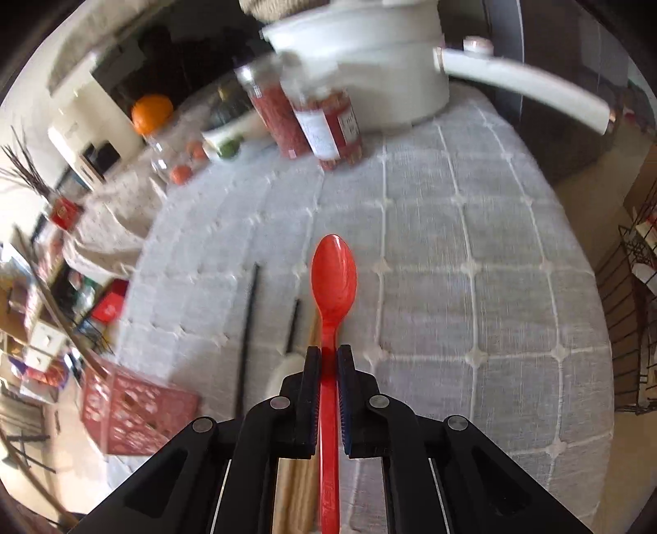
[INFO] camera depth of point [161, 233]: 13.6 inches
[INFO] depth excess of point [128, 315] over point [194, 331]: 2.3 inches
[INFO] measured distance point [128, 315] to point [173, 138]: 12.6 inches
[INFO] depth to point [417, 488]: 1.7 inches
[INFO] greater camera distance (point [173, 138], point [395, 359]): Point [173, 138]
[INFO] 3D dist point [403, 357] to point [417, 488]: 5.0 inches
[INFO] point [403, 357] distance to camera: 6.6 inches
